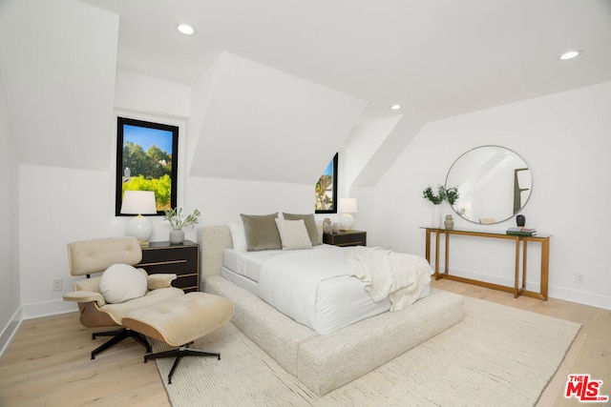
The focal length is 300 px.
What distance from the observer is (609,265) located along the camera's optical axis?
340 centimetres

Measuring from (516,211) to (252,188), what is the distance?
12.3ft

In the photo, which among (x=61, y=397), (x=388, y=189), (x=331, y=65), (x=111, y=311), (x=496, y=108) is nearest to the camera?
(x=61, y=397)

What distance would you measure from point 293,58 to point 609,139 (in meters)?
3.74

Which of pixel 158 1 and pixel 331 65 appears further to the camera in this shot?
pixel 331 65

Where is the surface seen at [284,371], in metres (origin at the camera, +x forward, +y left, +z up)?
(2.06, 0.15, -1.17)

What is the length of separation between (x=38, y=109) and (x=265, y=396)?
3078mm

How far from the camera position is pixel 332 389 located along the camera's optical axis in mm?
1855

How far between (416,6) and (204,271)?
133 inches

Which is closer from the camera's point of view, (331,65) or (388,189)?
(331,65)

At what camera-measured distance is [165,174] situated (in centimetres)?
378

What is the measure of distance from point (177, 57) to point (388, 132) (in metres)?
3.32

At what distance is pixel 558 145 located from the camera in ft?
12.4

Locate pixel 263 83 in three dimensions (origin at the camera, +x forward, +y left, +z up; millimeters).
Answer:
(3277, 472, 1335)

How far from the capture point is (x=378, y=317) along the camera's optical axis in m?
2.32

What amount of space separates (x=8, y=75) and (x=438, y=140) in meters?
5.33

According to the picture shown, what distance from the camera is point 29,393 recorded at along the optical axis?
181cm

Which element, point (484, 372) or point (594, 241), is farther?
point (594, 241)

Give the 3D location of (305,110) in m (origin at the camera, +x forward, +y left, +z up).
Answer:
(3.81, -0.01, 1.21)

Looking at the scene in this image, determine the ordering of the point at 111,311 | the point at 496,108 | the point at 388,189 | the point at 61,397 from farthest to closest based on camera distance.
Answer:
the point at 388,189, the point at 496,108, the point at 111,311, the point at 61,397

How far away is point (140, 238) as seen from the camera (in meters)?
3.26

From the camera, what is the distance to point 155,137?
3715 millimetres

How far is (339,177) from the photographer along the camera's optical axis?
18.7 ft
